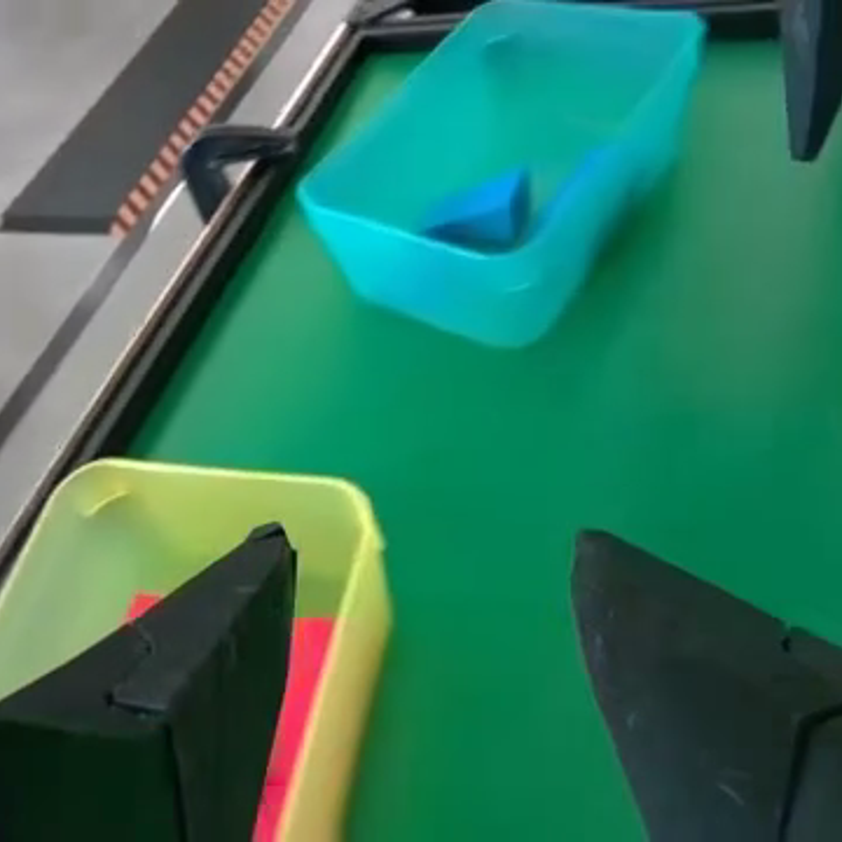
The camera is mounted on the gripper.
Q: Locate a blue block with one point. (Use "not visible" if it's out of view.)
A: 482,209
